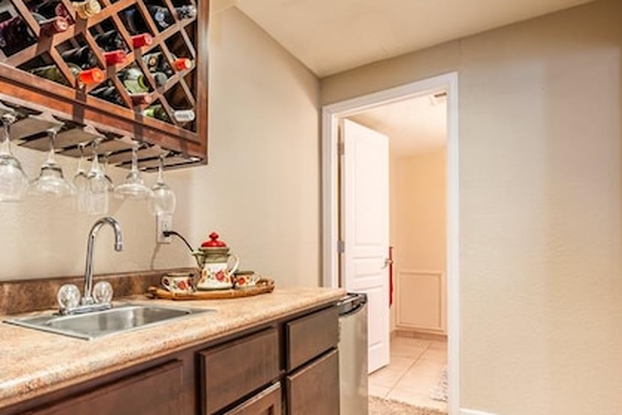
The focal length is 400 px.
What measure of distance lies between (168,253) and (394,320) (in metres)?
3.85

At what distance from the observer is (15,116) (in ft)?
3.17

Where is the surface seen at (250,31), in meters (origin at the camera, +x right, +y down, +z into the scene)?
(-0.38, -1.03, 2.43)

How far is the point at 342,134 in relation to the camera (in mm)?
3317

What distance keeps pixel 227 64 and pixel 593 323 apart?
2.40 metres

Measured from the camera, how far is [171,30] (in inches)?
52.7

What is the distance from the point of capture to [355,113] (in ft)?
10.5

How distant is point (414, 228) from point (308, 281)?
2.60m

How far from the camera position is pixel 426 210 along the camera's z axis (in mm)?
5134

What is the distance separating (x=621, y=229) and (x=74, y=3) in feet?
8.62

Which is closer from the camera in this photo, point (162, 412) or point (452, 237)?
point (162, 412)

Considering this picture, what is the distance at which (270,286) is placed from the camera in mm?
1749

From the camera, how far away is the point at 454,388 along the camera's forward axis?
256cm

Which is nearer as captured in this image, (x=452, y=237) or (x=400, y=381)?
(x=452, y=237)

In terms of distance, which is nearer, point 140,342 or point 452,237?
point 140,342

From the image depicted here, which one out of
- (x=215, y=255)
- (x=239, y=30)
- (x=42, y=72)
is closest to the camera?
(x=42, y=72)

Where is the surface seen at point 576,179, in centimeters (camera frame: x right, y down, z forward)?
(142, -14, 240)

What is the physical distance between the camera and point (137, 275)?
5.05ft

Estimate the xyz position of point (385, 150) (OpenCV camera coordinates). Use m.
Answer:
(0.65, -0.51, 3.87)

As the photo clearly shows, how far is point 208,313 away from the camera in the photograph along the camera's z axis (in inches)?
46.3

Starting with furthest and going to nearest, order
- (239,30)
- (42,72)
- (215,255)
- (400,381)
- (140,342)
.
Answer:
1. (400,381)
2. (239,30)
3. (215,255)
4. (42,72)
5. (140,342)

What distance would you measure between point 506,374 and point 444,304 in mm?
2448

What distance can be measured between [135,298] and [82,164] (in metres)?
0.54
